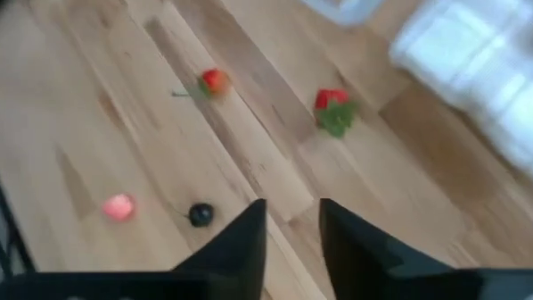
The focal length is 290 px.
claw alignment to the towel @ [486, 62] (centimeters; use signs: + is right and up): (13.4, 5.1)
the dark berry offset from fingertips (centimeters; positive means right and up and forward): (-7.8, -9.1, 14.8)
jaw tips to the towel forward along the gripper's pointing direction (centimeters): 10.8
